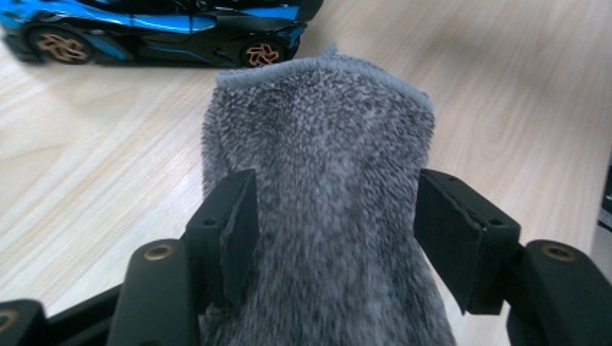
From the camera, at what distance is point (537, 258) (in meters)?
0.059

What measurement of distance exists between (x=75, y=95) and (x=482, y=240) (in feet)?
0.559

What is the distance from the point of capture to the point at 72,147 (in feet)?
0.440

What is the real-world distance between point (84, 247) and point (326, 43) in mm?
160

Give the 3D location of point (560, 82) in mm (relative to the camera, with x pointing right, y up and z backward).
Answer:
(185, 66, -225)

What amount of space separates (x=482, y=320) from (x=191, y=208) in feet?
0.451

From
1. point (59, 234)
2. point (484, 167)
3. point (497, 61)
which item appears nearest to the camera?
point (59, 234)

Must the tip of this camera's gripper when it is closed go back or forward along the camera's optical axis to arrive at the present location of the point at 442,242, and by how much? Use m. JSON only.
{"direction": "back", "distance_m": 0.034}

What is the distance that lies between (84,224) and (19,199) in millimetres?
26

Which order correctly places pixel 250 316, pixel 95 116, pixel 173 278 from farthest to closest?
pixel 95 116
pixel 250 316
pixel 173 278

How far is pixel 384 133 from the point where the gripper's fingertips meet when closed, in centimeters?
4.5

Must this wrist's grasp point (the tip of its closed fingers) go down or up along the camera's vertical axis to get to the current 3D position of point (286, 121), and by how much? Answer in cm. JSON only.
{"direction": "up", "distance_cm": 2.8}

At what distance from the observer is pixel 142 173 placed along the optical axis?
0.446 ft

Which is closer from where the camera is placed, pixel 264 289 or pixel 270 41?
pixel 264 289

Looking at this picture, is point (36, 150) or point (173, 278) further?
point (36, 150)

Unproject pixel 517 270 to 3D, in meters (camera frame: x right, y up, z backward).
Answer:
(0.042, -0.020, -0.062)

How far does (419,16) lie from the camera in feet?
0.714

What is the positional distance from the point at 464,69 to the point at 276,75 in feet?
0.464

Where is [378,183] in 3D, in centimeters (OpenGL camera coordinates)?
(2.8, -0.4, -12.0)

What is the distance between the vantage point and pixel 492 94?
0.203m

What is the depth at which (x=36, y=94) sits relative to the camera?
0.458 ft

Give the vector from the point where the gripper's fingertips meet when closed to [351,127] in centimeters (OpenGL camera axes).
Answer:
(1.0, 2.7, -2.0)

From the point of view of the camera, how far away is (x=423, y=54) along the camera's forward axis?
0.668 ft

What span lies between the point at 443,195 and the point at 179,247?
0.064 metres

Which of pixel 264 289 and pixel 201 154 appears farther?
pixel 201 154

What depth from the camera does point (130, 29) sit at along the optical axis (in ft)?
0.449

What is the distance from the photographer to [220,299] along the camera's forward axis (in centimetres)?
6.7
